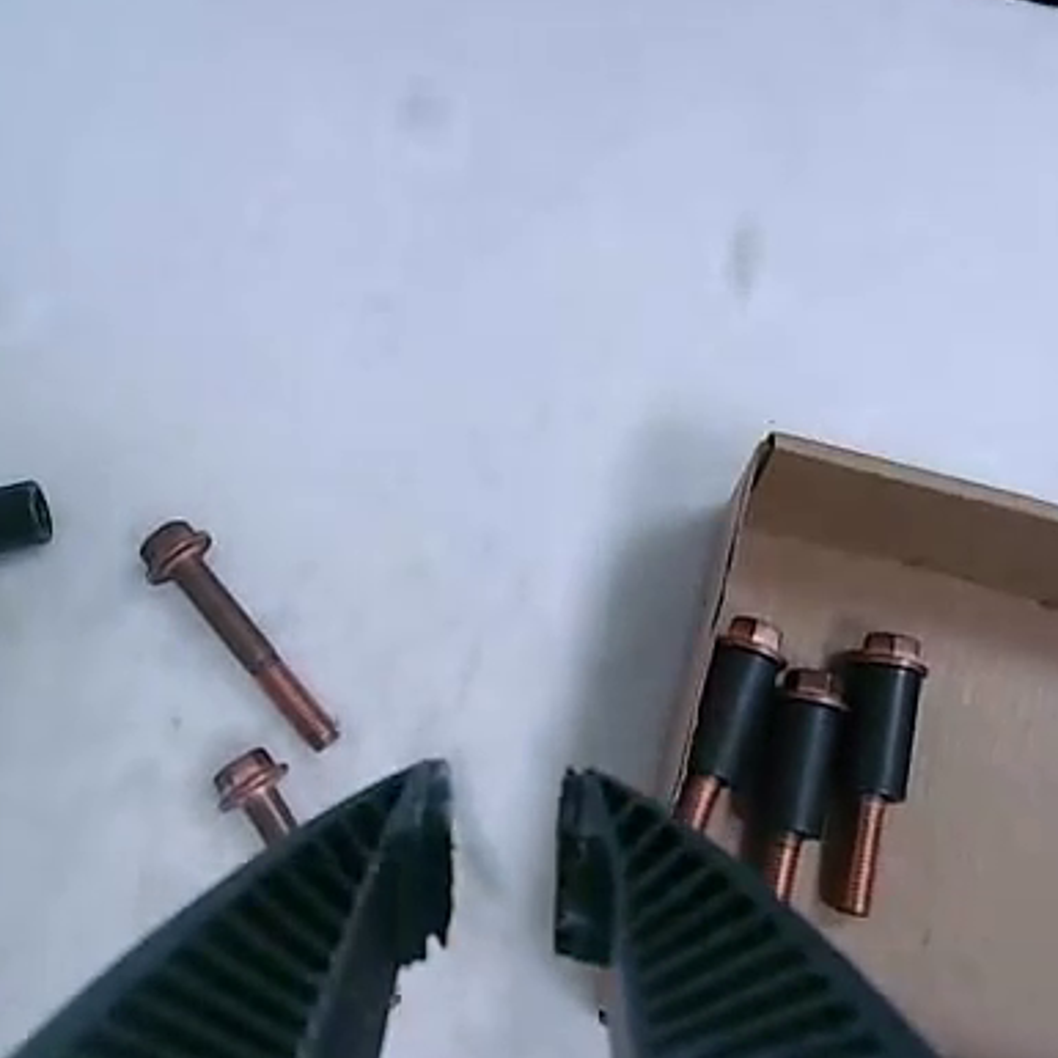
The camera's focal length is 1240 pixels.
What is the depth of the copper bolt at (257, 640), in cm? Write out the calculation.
Actual span ~ 6.9 cm
Endpoints: (154, 533), (330, 715)
Span in the image = sqrt((330 - 154)**2 + (715 - 533)**2) = 253 px
Distance from the camera = focal length * actual span / span in the image = 1240 * 6.9 / 253 = 33.8 cm
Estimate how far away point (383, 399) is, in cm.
36.1
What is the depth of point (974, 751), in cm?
34.3
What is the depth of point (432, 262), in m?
0.373
